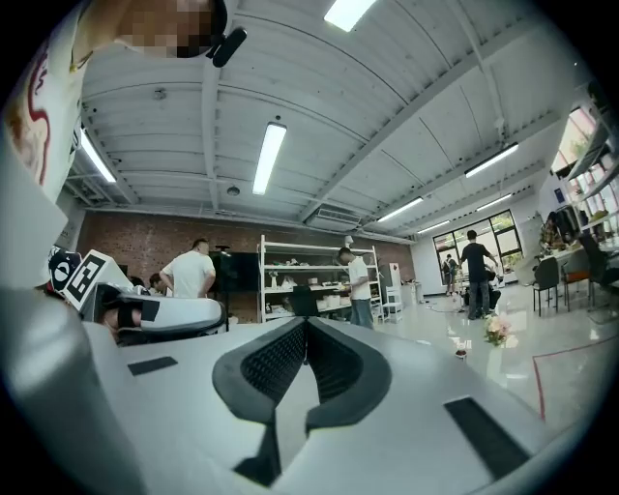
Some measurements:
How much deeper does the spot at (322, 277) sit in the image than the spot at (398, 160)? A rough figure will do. 5 feet
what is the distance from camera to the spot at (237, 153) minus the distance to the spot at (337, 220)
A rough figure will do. -6 feet
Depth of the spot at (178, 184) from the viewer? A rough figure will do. 7 feet
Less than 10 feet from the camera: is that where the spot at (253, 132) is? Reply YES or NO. YES
